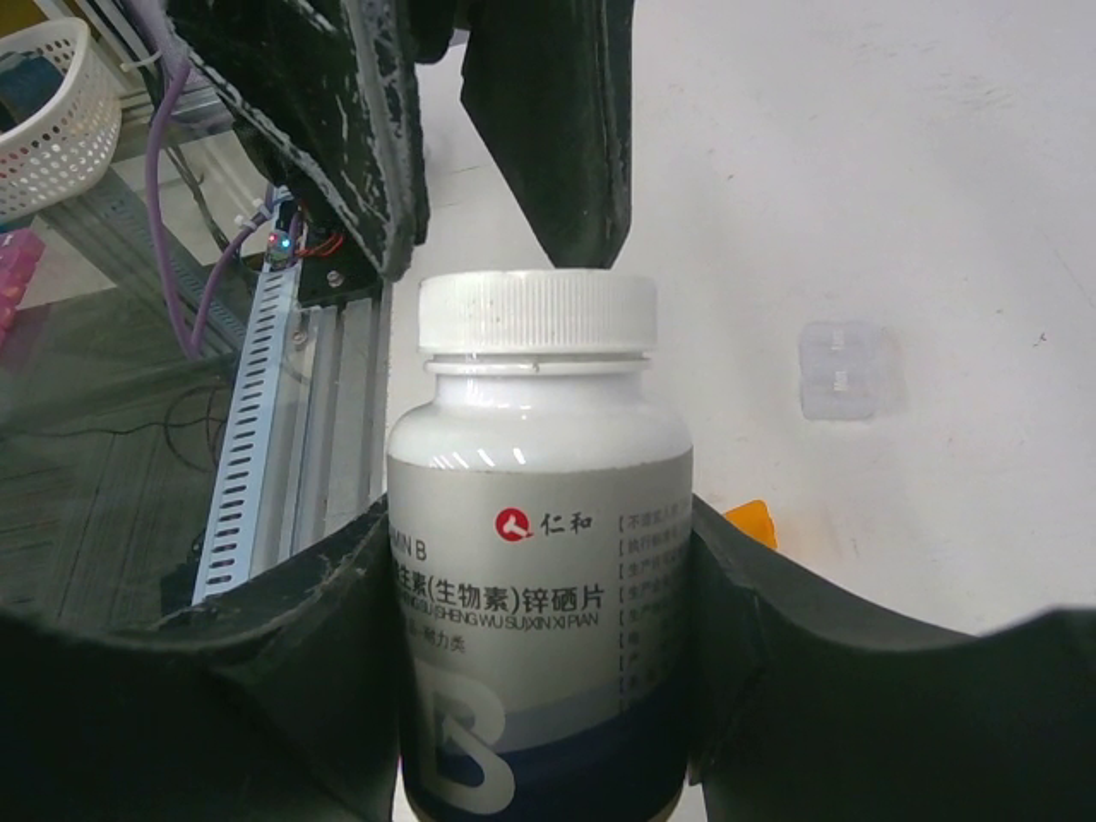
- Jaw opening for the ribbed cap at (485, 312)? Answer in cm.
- 1.1 centimeters
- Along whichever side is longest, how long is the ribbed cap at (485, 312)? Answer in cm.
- 3.5 centimeters
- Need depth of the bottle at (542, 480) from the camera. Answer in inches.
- 3.5 inches
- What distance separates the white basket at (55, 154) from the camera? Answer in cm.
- 65.2 centimeters
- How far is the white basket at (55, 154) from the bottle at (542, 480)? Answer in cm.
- 79.1 centimeters
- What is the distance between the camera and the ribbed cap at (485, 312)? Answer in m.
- 0.092 meters
